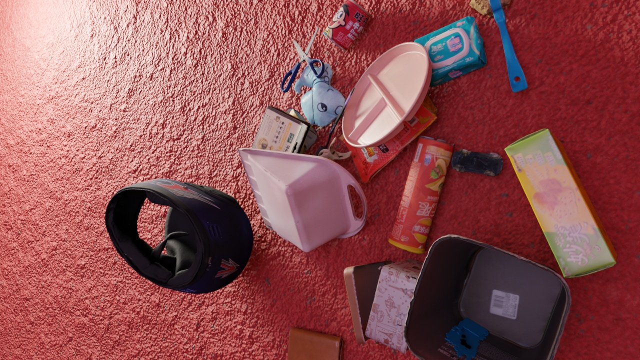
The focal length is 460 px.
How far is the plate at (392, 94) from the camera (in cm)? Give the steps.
Edges: (421, 45), (353, 146)
Real size across the view ≈ 23.7 cm
Apparent size = √((421 − 353)² + (146 − 45)²) = 122 px
Depth = focal length × real size / apparent size = 460 × 23.7 / 122 = 89.4 cm
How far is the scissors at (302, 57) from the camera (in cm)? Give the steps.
Edges: (318, 27), (283, 92)
Real size across the view ≈ 16.9 cm
Apparent size = √((318 − 283)² + (92 − 27)²) = 74 px
Depth = focal length × real size / apparent size = 460 × 16.9 / 74 = 105.1 cm
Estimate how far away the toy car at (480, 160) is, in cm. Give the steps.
Edges: (451, 158), (503, 165)
Real size across the view ≈ 9.5 cm
Apparent size = √((503 − 451)² + (165 − 158)²) = 52 px
Depth = focal length × real size / apparent size = 460 × 9.5 / 52 = 84.0 cm
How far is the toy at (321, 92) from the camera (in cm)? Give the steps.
Edges: (305, 65), (331, 122)
Real size across the view ≈ 14.0 cm
Apparent size = √((331 − 305)² + (122 − 65)²) = 63 px
Depth = focal length × real size / apparent size = 460 × 14.0 / 63 = 102.2 cm
